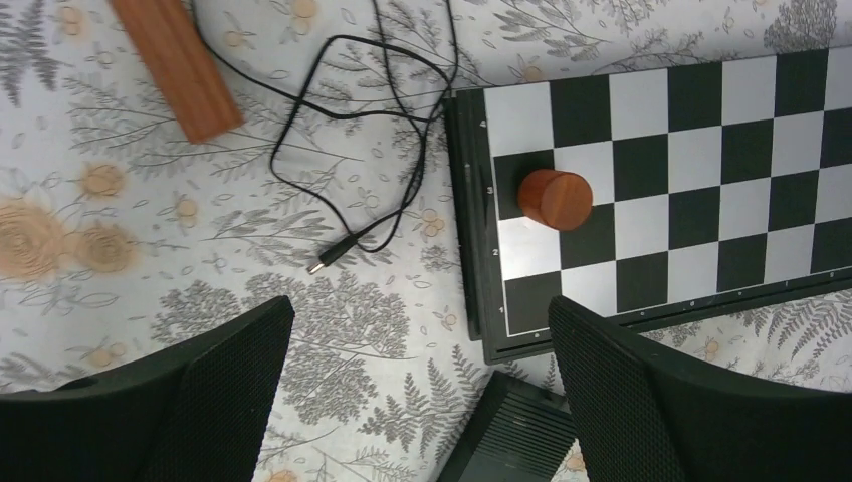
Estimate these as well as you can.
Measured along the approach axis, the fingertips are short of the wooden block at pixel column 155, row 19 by 141 millimetres.
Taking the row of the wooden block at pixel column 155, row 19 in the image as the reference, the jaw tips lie below it.
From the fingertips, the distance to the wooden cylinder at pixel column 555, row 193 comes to 100 millimetres.
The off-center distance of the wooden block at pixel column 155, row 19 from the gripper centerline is 134 millimetres left.
